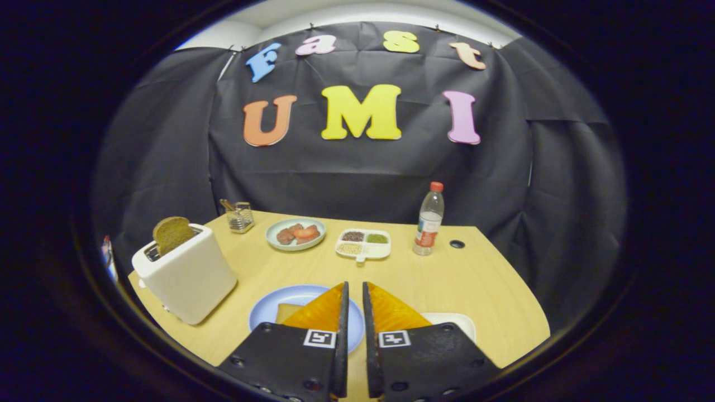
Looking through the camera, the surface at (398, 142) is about 0.73 meters away.
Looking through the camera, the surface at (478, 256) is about 0.46 meters away.
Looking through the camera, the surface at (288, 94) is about 0.67 meters away.
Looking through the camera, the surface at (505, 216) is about 0.72 meters away.
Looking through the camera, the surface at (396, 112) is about 0.68 meters away.
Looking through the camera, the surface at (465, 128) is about 0.65 meters away.
